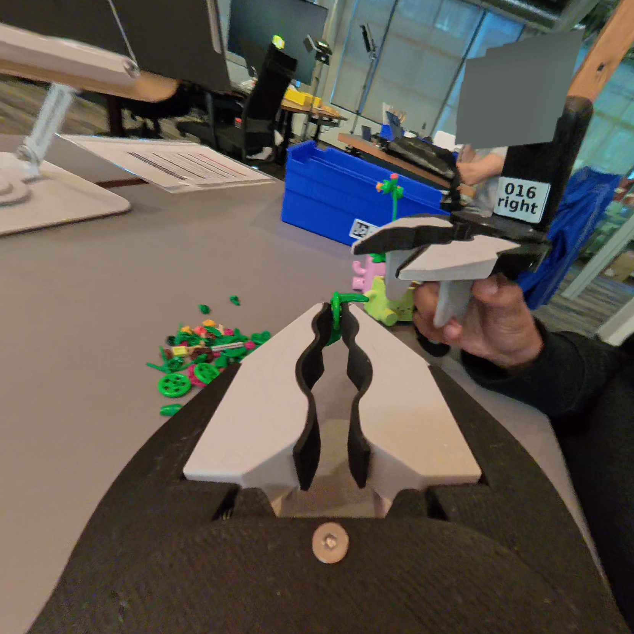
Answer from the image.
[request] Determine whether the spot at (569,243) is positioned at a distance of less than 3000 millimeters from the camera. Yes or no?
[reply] yes
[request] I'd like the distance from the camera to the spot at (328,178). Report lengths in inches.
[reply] 17.9 inches
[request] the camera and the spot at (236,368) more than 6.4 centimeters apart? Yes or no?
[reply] yes
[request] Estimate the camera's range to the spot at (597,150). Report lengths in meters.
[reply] 4.682 meters
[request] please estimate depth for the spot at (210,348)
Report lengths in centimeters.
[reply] 23.7 centimeters
